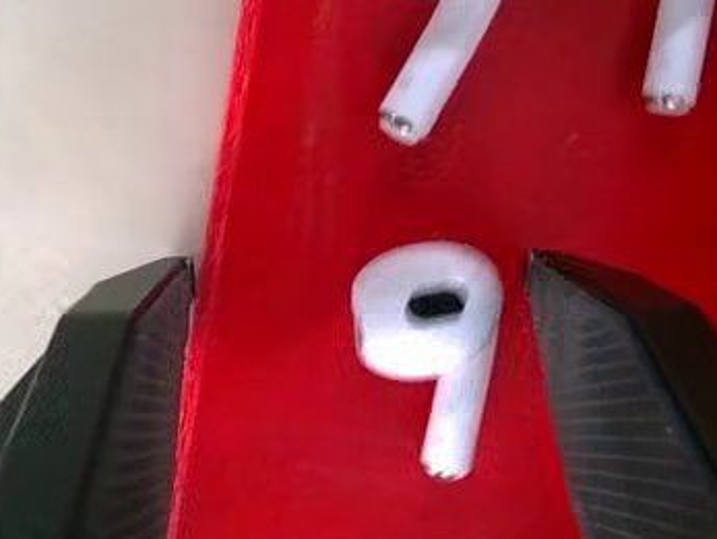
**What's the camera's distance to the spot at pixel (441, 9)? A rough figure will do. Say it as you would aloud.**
ten centimetres

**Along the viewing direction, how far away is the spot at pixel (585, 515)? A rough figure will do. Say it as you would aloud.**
nine centimetres

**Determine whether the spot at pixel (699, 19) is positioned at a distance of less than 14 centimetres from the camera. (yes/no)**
yes

